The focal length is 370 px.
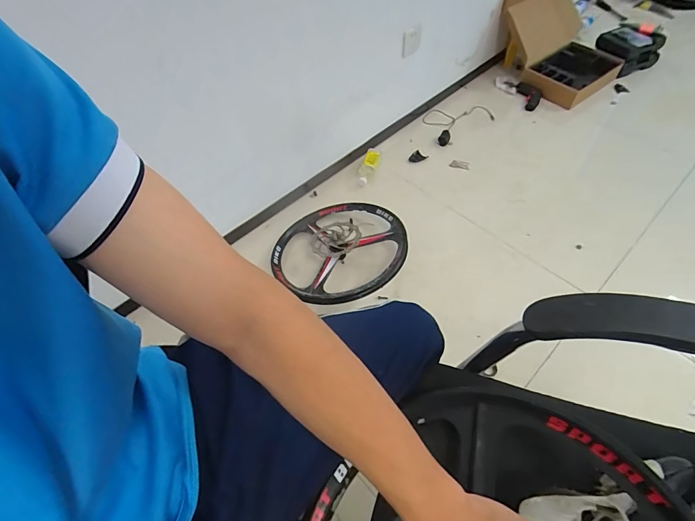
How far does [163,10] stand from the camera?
2.179 ft

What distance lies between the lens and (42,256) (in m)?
0.203

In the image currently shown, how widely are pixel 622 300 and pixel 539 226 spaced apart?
96.3 cm

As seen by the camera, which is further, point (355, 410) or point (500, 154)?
point (500, 154)

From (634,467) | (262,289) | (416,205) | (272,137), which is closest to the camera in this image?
(262,289)

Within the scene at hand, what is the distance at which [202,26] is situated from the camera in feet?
2.146

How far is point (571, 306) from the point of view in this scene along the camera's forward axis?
374mm

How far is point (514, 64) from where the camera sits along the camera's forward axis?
1.906m

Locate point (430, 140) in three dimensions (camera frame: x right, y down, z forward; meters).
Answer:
(0.340, -0.490, 1.530)

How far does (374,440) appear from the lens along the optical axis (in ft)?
0.942

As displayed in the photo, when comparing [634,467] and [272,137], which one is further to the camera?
[272,137]

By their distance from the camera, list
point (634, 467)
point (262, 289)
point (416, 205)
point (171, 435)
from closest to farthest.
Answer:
point (262, 289), point (634, 467), point (171, 435), point (416, 205)

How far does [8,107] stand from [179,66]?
2.223 ft

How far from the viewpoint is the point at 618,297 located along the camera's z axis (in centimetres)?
35.6

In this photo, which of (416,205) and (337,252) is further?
(416,205)

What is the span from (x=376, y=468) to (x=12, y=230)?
11.09 inches

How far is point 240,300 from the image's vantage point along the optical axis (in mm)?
256

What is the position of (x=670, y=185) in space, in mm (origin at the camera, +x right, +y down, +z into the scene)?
(1224, -284, 1422)

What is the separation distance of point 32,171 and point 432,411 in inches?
17.76

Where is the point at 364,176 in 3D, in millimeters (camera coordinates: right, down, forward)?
(62, -307, 1368)

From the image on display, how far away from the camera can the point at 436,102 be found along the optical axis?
1.672 m

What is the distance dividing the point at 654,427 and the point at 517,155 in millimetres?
1174

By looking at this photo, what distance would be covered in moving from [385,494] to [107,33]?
0.925m
